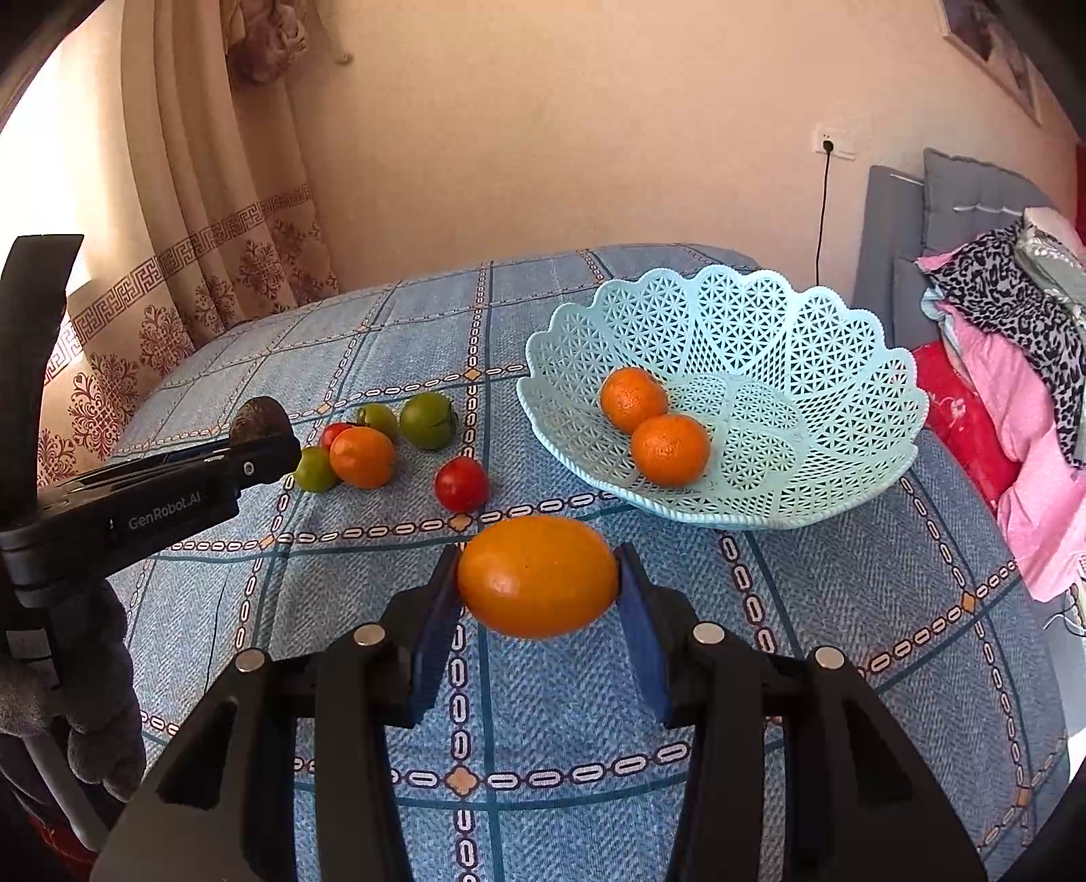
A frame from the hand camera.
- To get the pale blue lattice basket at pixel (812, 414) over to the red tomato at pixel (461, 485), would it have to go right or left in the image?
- Left
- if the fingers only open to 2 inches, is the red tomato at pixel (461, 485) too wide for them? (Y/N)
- N
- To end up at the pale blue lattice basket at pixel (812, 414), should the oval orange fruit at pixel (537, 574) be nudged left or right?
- Right
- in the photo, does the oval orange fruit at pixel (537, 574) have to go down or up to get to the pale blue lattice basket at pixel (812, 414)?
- Up
